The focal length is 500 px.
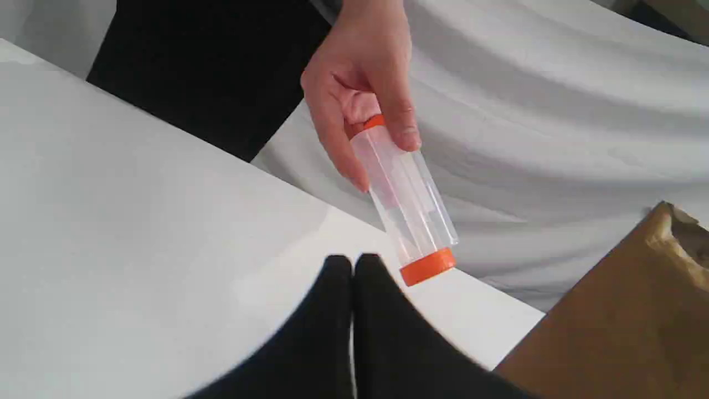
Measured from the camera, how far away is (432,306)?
0.643m

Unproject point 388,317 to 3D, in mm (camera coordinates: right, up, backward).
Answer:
(7, -25, -86)

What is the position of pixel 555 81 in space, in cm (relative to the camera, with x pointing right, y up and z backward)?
(41.8, 18.0, -101.6)

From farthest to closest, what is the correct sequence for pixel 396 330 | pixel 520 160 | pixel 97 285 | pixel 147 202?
pixel 520 160 > pixel 147 202 > pixel 97 285 > pixel 396 330

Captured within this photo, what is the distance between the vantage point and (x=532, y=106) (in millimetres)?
1073

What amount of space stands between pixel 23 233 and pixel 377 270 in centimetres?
38.3

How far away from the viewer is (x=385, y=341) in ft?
0.255

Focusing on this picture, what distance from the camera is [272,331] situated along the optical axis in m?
0.444

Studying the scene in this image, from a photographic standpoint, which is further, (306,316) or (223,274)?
(223,274)

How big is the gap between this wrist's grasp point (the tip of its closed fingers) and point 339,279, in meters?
0.022

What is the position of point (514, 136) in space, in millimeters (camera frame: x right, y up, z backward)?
(371, 76, -1118)

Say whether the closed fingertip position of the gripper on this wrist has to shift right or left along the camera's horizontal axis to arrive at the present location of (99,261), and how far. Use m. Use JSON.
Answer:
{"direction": "left", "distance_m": 0.203}

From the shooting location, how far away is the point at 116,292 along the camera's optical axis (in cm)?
38.9

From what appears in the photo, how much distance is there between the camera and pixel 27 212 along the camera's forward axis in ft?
1.342

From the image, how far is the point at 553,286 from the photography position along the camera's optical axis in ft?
4.456

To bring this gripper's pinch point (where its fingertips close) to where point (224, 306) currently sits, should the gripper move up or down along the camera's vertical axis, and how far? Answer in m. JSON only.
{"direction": "down", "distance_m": 0.089}

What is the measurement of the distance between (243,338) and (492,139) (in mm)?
838

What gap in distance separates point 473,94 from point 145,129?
69.1cm

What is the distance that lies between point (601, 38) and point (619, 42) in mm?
38

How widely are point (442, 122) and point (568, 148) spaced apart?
0.974 feet

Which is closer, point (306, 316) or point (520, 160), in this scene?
point (306, 316)

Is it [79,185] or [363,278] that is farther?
[79,185]

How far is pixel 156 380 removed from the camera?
34.5cm

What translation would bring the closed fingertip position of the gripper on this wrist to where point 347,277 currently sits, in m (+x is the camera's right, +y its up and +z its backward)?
(-0.002, 0.008, 0.019)

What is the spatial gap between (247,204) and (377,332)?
1.780ft

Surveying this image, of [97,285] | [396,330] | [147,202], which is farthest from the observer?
[147,202]

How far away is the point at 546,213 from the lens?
1255mm
